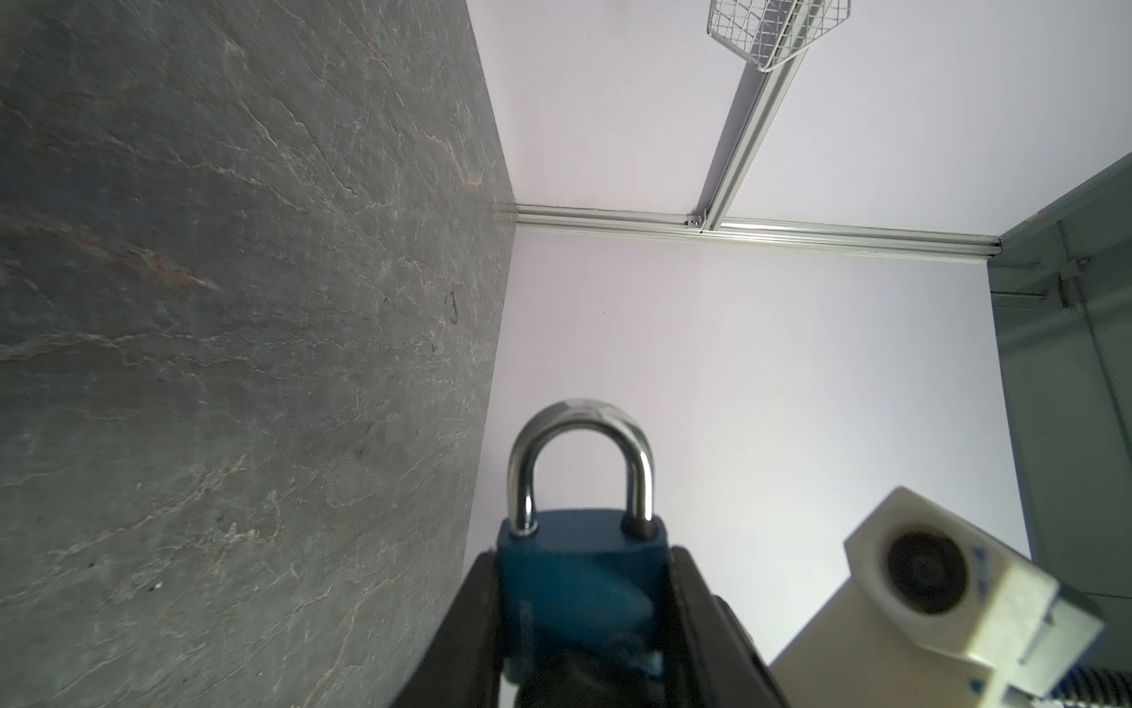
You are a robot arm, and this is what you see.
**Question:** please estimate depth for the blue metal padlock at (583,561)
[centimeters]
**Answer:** 8.0 centimeters, roughly.

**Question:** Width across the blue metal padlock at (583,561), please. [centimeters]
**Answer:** Somewhere near 3.5 centimeters.

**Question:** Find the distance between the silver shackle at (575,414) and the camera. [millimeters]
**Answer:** I'd say 81 millimeters.

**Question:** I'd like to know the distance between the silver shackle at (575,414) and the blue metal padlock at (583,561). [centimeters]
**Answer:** About 2.7 centimeters, straight-line.

